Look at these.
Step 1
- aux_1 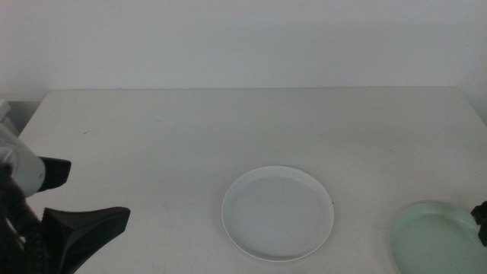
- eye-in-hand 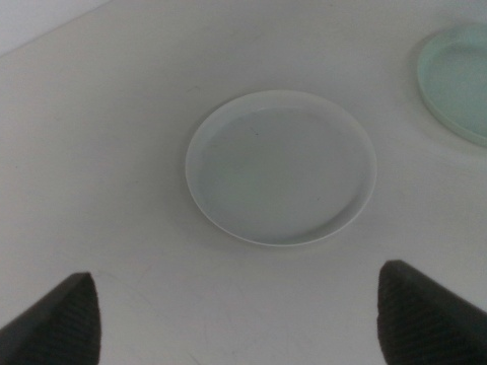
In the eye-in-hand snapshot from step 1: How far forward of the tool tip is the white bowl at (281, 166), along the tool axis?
34.4 centimetres

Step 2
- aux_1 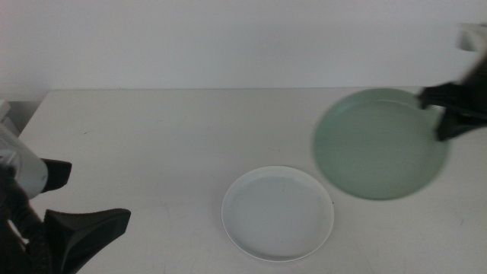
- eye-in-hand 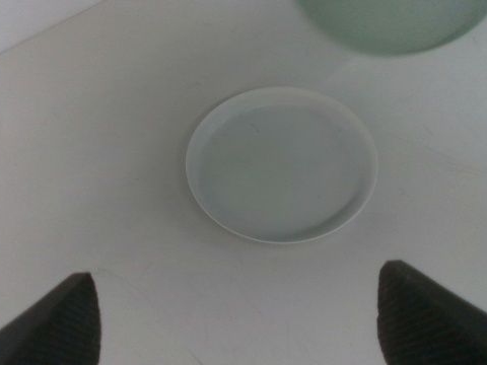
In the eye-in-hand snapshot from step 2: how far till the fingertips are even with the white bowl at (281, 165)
33.9 centimetres

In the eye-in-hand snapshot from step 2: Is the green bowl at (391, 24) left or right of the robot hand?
right

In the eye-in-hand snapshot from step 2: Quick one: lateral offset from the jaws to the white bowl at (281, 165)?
right: 5.1 centimetres

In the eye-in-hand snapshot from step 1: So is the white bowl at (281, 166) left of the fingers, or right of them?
right

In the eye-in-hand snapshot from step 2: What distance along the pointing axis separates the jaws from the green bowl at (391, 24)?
30.5 centimetres

